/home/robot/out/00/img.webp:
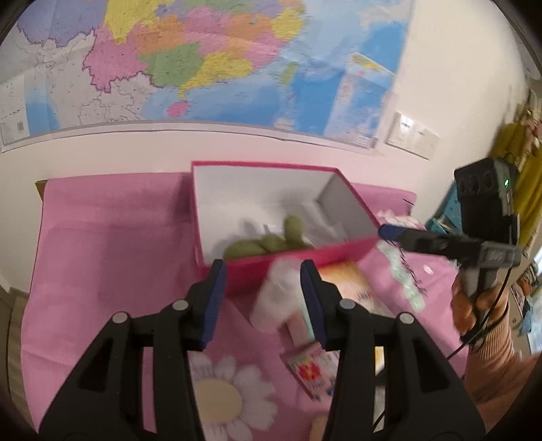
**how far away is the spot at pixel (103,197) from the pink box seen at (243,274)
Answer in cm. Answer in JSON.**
{"value_cm": 29.5}

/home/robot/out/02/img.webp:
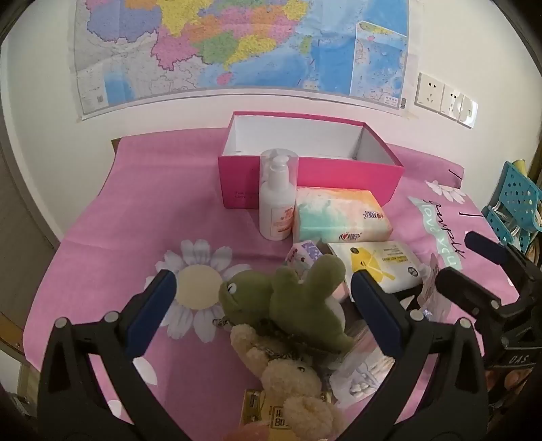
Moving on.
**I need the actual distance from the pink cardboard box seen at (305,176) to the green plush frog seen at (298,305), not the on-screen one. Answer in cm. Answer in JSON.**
{"value_cm": 18.0}

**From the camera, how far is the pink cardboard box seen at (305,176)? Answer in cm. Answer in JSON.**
{"value_cm": 27.5}

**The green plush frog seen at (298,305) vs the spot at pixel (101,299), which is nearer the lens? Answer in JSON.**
{"value": "green plush frog seen at (298,305)"}

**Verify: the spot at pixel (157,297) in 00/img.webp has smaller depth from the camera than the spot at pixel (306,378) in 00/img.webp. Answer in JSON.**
{"value": false}

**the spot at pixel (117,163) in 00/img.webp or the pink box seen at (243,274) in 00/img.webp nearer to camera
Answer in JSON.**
{"value": "pink box seen at (243,274) in 00/img.webp"}

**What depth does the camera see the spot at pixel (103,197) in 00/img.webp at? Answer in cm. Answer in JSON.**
{"value_cm": 30.0}

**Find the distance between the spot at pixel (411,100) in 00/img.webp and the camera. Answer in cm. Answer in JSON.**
{"value_cm": 34.5}

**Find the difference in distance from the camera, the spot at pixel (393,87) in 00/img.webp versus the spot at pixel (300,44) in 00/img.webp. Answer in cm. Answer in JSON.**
{"value_cm": 7.2}

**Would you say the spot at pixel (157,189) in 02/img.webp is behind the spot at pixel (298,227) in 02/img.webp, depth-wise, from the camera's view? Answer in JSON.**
{"value": true}

